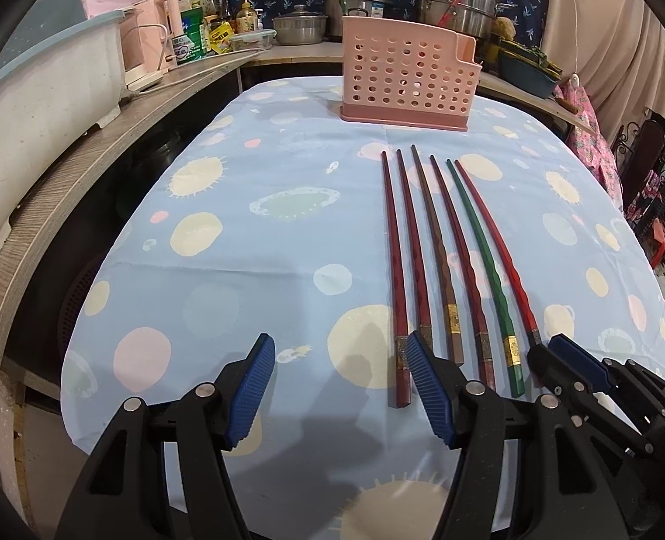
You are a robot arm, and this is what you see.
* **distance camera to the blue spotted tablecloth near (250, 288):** 169 mm.
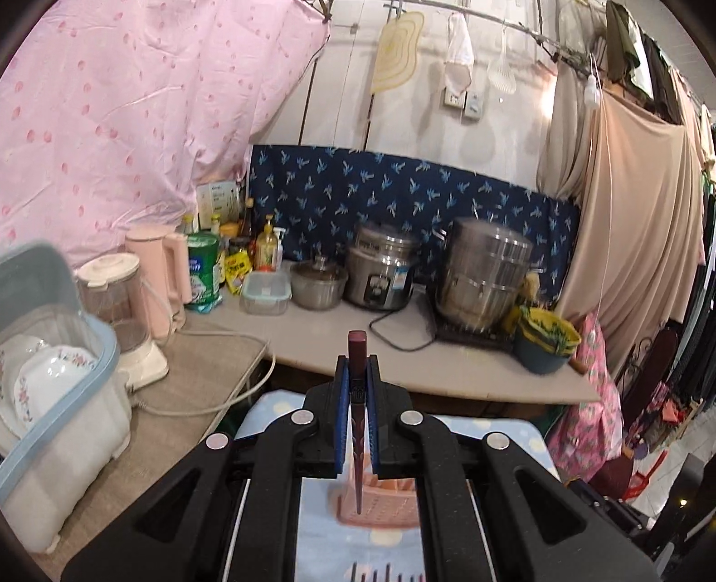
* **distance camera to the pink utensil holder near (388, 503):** 281 mm.
